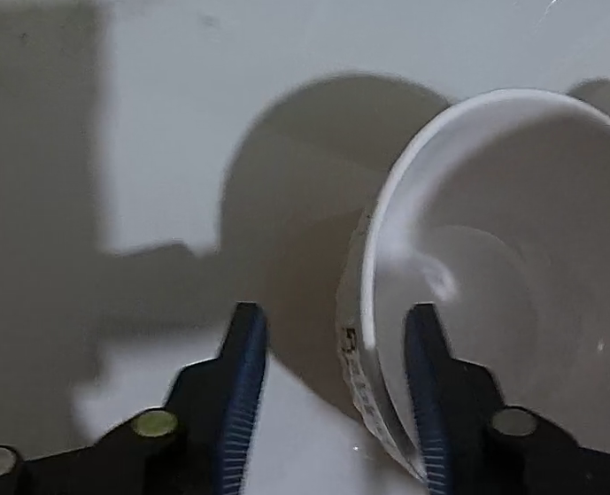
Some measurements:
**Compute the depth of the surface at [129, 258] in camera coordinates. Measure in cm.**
It's 15.9 centimetres away.

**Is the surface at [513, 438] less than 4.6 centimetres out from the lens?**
No

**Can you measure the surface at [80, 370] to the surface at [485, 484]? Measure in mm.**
Best guess: 119 millimetres.

